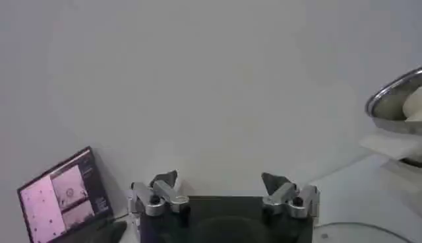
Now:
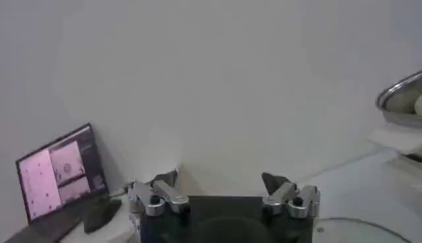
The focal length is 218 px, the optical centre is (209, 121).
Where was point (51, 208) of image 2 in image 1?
[55, 234]
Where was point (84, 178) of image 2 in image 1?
[88, 202]
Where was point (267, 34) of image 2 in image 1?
[256, 47]
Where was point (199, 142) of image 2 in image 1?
[199, 157]
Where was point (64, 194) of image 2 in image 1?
[68, 219]
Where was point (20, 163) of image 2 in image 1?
[22, 191]
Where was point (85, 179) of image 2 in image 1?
[88, 203]
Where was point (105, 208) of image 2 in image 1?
[111, 231]
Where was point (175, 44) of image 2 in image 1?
[169, 63]
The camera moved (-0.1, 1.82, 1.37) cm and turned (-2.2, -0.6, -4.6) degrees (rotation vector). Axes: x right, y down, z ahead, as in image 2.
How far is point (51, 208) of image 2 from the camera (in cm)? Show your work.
In image 1: (55, 234)
Lens distortion: small
Corrected for the turn = (55, 234) rotated by (2.2, 0.6, 4.6) degrees = (53, 211)
Shift in y = 211 - 208 = 3 px, too small to triangulate
Depth ~ 79.7 cm
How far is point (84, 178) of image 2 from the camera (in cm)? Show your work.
In image 1: (88, 202)
Lens distortion: small
Corrected for the turn = (88, 202) rotated by (2.2, 0.6, 4.6) degrees = (87, 183)
Shift in y = 183 - 178 = 5 px, too small to triangulate
Depth ~ 75.6 cm
